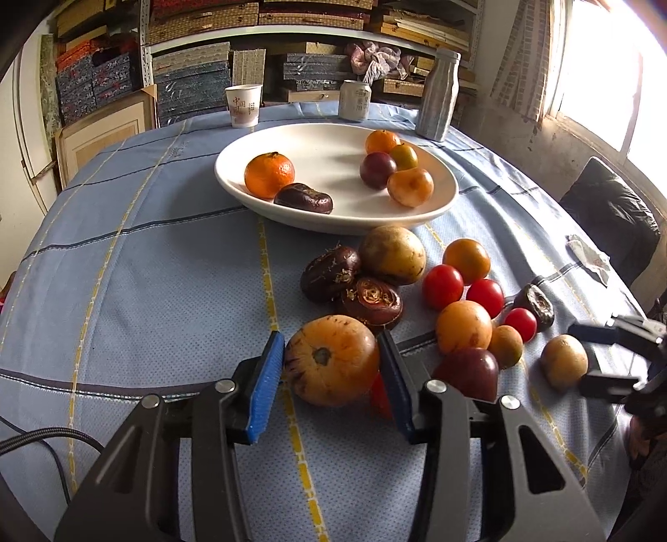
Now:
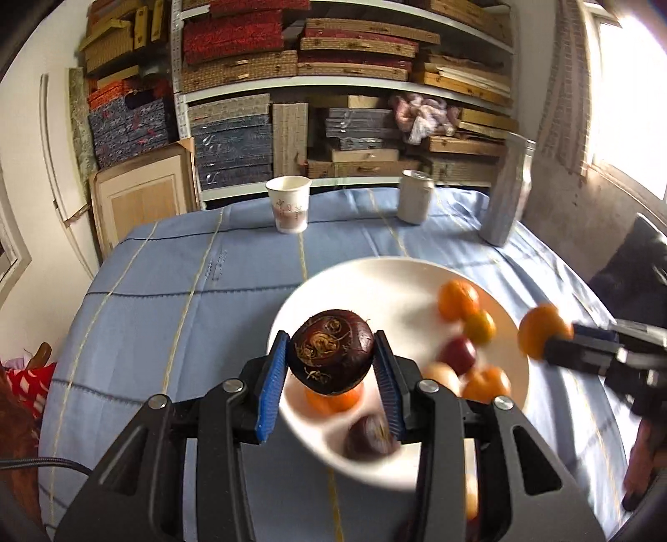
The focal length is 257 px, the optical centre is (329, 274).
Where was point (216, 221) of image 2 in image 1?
[179, 129]
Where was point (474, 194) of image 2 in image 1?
[416, 111]
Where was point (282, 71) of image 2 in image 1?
[244, 21]
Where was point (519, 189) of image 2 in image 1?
[448, 92]
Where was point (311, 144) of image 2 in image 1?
[268, 90]
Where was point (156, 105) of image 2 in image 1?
[122, 59]
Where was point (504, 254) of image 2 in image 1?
[439, 145]
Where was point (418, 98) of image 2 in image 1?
[374, 46]
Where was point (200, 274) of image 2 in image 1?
[164, 156]
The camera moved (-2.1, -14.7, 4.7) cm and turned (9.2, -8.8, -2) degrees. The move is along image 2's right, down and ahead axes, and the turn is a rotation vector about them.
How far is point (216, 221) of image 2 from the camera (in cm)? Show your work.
Same point in image 1: (179, 129)
Lens distortion: too large to triangulate
Depth by eye ≈ 46.6 cm
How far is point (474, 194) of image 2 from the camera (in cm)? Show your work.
Same point in image 1: (416, 111)
Lens distortion: too large to triangulate
Depth by eye ≈ 55.7 cm
